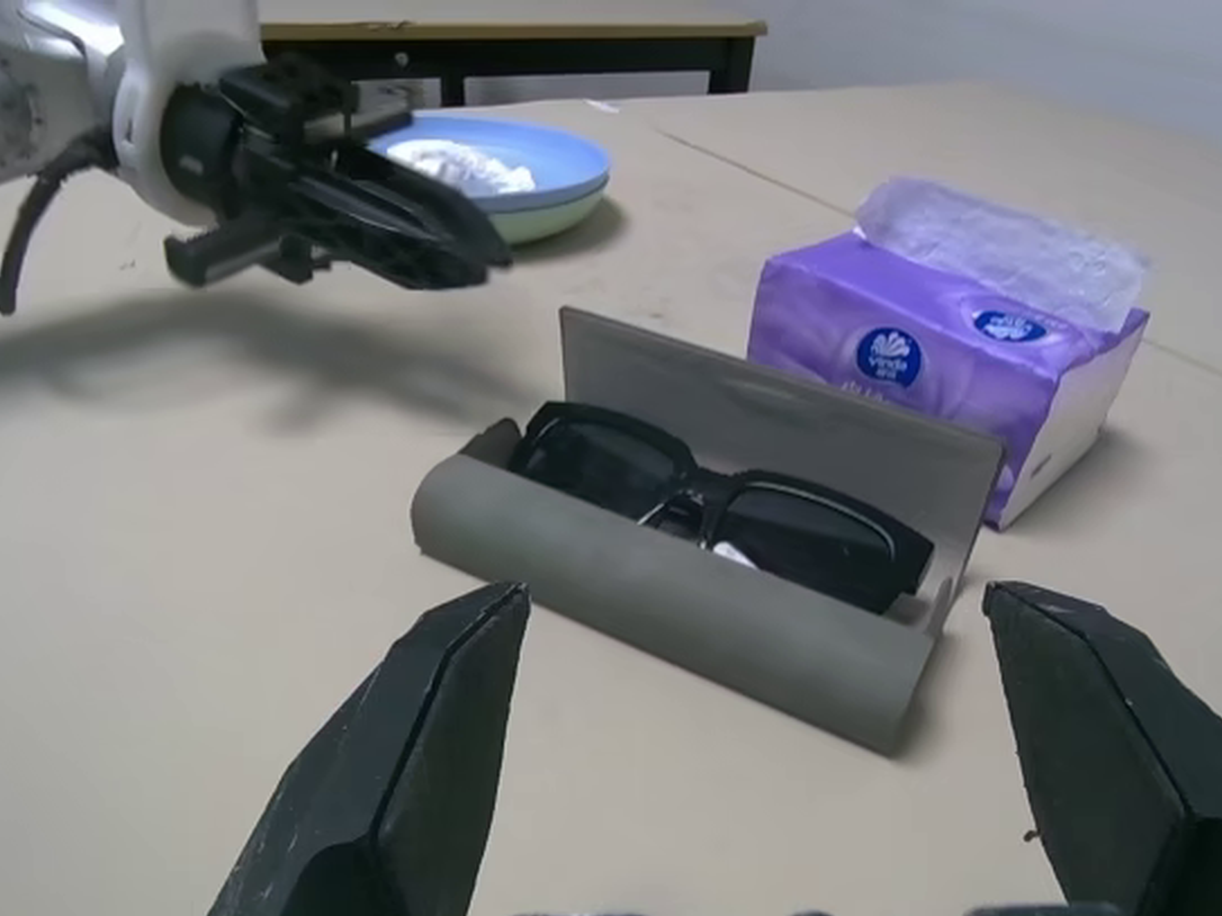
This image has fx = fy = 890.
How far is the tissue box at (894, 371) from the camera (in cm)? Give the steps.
Actual size ~ 14.5 cm
Edge pixels: (751, 334), (1099, 426)
Size in the image = sqrt((1099 - 751)**2 + (426 - 334)**2) = 360 px
Depth = focal length * actual size / size in the image = 890 * 14.5 / 360 = 35.8 cm
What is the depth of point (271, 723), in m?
0.218
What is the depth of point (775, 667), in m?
0.234
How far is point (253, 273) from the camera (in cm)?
42.8
